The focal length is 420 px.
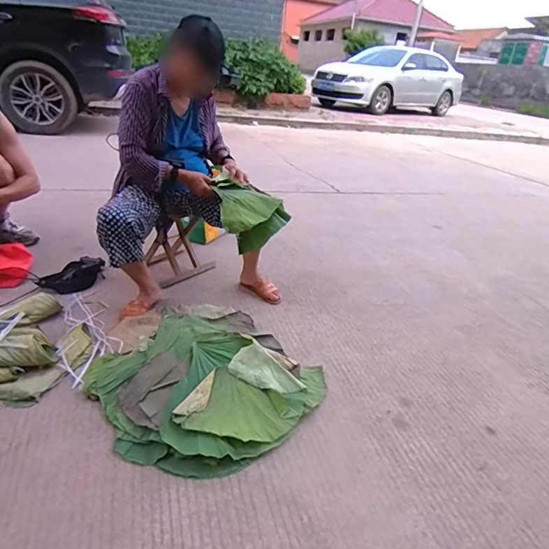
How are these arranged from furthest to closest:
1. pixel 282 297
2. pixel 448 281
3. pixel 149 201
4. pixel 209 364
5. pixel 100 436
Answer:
pixel 448 281, pixel 282 297, pixel 149 201, pixel 209 364, pixel 100 436

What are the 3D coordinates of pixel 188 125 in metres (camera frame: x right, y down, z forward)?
(-0.347, -0.605, 1.694)

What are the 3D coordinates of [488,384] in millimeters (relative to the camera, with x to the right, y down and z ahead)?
(783, 402, 1528)

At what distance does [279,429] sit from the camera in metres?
1.185

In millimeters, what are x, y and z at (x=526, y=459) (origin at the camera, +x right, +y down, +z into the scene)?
(742, 545, 1228)

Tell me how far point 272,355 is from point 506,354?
102.4 cm

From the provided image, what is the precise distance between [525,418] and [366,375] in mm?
534

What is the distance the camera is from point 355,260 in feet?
7.653

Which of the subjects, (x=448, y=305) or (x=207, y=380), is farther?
(x=448, y=305)

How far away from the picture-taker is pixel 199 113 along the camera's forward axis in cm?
172.1

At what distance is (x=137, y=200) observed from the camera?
60.28 inches

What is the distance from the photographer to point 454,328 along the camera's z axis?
1.839m

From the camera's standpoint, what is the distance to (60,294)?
5.684ft

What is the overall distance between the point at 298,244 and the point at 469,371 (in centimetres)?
116.8

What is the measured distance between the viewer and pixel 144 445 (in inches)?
42.89

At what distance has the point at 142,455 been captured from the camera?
1073 mm

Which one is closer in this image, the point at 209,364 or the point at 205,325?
the point at 209,364

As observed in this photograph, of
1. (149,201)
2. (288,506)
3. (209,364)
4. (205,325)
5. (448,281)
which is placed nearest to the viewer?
(288,506)

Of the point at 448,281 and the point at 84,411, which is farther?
the point at 448,281

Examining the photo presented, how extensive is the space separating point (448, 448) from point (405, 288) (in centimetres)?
100.8

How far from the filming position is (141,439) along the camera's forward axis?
1098 mm

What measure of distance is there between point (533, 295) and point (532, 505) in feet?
4.799

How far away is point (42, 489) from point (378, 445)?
2.852ft
